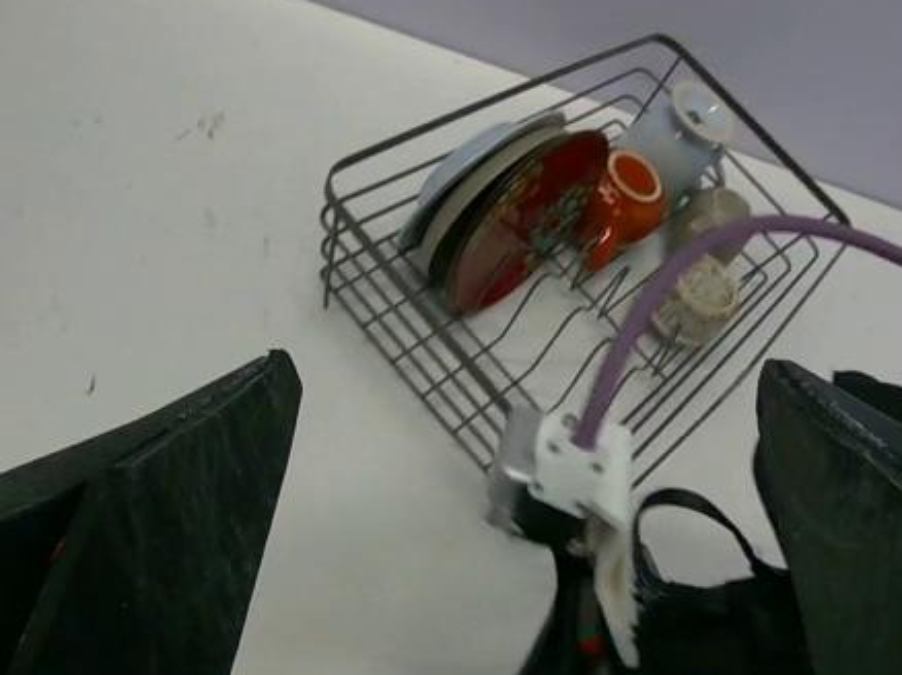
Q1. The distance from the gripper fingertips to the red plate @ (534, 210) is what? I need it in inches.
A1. 17.0

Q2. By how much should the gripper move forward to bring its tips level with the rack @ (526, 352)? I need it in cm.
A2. 25.5

